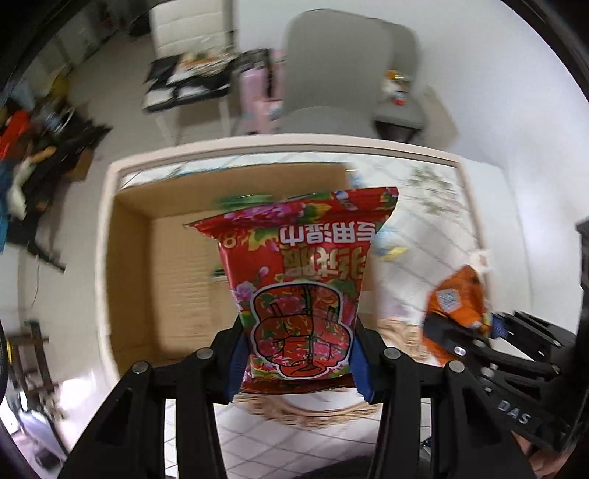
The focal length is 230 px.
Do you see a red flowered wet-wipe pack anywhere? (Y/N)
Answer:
Y
